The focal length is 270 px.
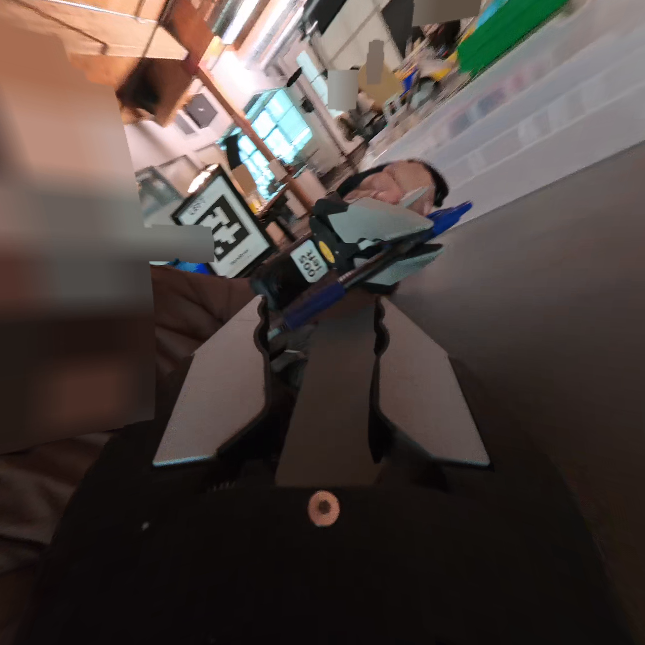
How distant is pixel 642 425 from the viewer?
5.17 inches

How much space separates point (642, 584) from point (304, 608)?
0.153 metres

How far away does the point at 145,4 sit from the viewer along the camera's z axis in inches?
130.51

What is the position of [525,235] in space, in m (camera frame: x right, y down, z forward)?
(0.200, -0.085, 0.266)

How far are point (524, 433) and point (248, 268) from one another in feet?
2.825

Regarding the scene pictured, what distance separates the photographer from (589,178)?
0.260m

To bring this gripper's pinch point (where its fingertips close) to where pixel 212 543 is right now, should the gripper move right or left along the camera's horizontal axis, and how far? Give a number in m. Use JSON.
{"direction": "left", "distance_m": 0.018}

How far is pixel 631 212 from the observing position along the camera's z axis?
0.686ft

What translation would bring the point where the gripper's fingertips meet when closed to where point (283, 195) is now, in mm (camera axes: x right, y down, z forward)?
(-420, -1349, 2756)

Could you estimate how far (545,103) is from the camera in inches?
9.59

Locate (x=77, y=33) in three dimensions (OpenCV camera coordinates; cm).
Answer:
(-255.8, -301.0, 282.1)

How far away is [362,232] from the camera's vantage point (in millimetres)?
187

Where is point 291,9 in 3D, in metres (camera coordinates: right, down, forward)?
(-0.518, -5.213, 4.513)

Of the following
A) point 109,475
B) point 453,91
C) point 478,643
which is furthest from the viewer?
point 453,91

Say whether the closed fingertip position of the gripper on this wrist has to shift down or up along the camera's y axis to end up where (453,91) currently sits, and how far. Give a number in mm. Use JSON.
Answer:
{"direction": "up", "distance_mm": 774}

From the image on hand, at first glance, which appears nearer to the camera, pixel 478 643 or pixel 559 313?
pixel 478 643

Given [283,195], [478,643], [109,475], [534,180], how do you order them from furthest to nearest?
[283,195], [534,180], [109,475], [478,643]

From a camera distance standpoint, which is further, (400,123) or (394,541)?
(400,123)

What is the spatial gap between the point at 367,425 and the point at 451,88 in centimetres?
127.6

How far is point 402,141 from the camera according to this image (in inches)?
18.57

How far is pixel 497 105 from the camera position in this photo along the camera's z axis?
39.8 centimetres

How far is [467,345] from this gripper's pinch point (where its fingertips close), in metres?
0.146

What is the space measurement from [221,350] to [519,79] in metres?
0.538

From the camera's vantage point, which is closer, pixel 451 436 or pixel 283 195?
pixel 451 436

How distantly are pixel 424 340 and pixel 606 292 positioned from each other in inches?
6.92

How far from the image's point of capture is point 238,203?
0.820 meters

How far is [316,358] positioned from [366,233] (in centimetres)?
22.0
